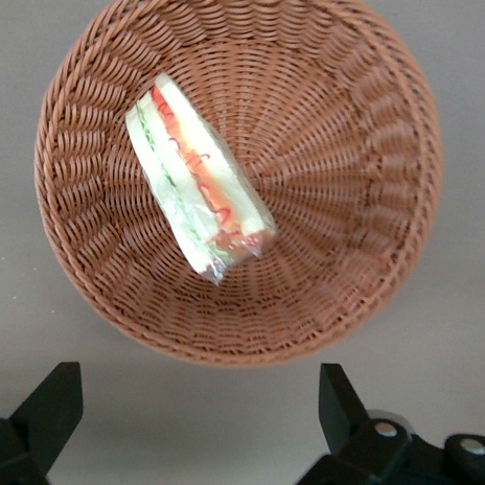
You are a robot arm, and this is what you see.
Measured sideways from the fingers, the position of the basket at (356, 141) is 11.2cm right.
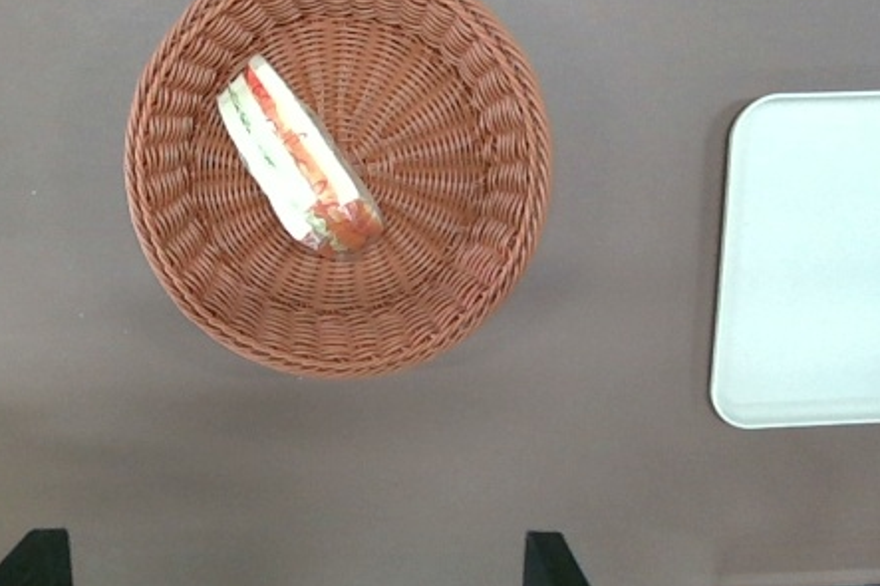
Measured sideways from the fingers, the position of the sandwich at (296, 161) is 2.6cm left.
